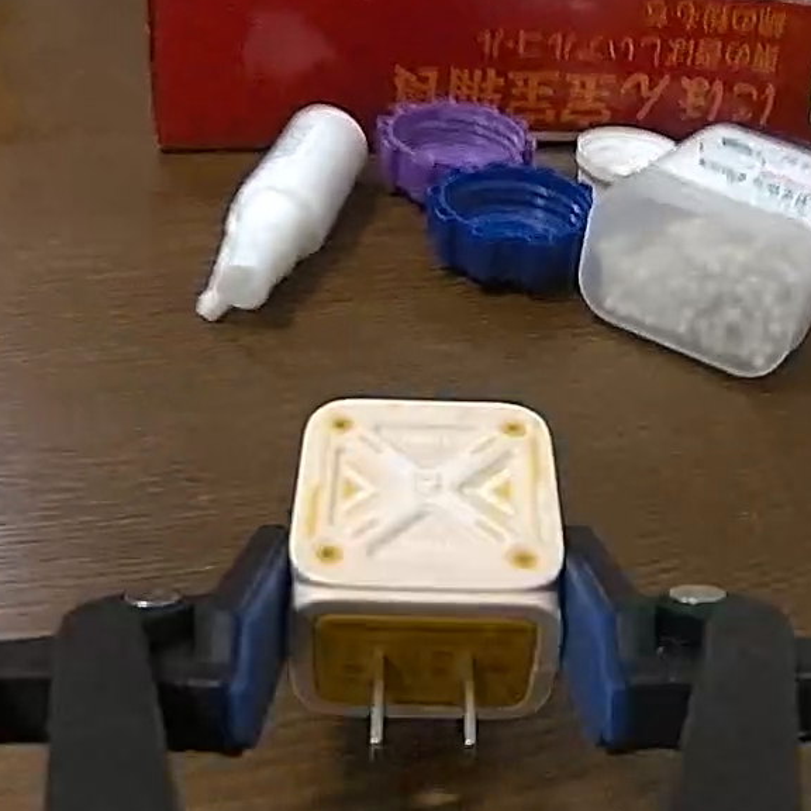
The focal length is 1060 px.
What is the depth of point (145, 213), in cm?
33.3
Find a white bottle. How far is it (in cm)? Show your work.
Position in the image: (289, 200)
Edges: (235, 195), (322, 241)
Apparent size = √((322 − 235)² + (241 − 195)²) = 98 px
True size ≈ 2.8 cm
Distance from the camera = focal length × true size ÷ apparent size = 1060 × 2.8 ÷ 98 = 30.3 cm
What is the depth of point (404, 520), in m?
0.140
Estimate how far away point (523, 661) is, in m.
0.134
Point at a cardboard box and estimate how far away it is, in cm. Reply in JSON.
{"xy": [672, 16], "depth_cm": 36.8}
